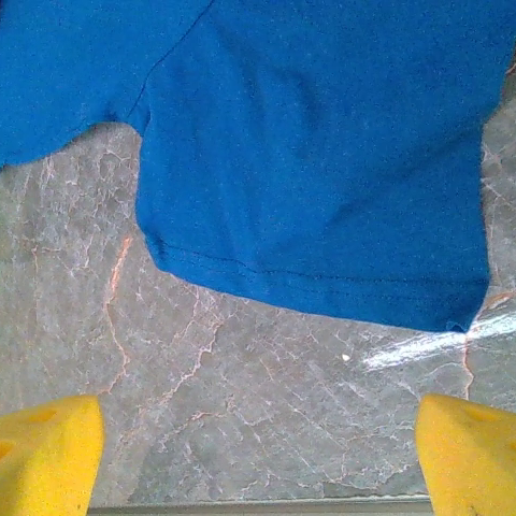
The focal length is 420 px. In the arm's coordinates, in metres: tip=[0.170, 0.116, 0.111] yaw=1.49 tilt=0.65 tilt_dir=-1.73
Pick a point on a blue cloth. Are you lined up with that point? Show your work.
Blue cloth: at (311, 128)
Where the gripper would land if lowered vertically: (406, 267)
Error right in the image ≈ -0.041 m
Error up in the image ≈ 0.051 m
Image right, in the arm's axes = (cos(yaw), sin(yaw)) = (cos(1.49), sin(1.49)) = (0.081, 0.997)
Image up, in the arm's axes = (-sin(yaw), cos(yaw)) = (-0.997, 0.081)
Move = error right × image right + error up × image up = -0.041 × (0.081, 0.997) + 0.051 × (-0.997, 0.081) = (-0.054, -0.037) m
Target = tip + move = (0.170, 0.116) + (-0.054, -0.037) = (0.116, 0.079) m
Length of the move = √((-0.054)² + (-0.037)²) = 0.065 m
Lined up (within 0.02 m)? 0.065 ≥ 0.02, so no
